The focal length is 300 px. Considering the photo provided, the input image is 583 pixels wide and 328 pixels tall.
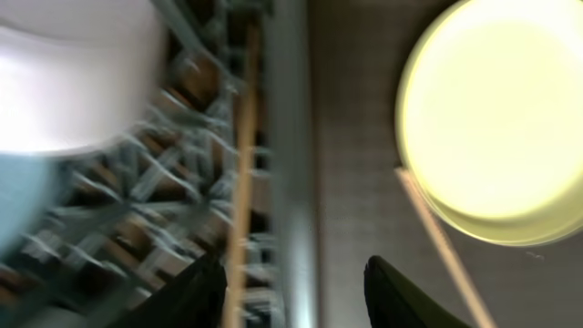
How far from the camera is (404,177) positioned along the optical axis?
0.228 m

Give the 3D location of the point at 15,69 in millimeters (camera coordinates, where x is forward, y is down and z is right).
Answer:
(101, -33, -96)

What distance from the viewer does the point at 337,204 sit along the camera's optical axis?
22.4cm

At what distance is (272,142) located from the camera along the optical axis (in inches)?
8.22

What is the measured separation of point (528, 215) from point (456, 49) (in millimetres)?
143

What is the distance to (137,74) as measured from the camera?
5.31 inches

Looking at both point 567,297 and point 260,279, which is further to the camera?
point 567,297

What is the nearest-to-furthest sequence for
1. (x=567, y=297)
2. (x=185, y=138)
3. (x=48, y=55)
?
(x=48, y=55) → (x=185, y=138) → (x=567, y=297)

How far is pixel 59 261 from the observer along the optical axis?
0.200 meters

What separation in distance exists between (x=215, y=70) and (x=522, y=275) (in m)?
0.292

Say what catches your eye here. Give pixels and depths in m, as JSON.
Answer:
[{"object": "cream-white bowl", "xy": [73, 73], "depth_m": 0.112}, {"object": "light blue bowl", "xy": [18, 200], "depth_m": 0.137}]

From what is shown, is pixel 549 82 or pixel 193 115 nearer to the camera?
pixel 193 115

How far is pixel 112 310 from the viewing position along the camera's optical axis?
202 millimetres

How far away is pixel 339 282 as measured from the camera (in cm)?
22.9

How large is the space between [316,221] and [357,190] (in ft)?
0.128

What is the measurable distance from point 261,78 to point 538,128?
222mm

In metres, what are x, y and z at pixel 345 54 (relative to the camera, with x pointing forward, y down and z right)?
(0.217, -0.081, 0.038)

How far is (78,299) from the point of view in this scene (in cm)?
20.0
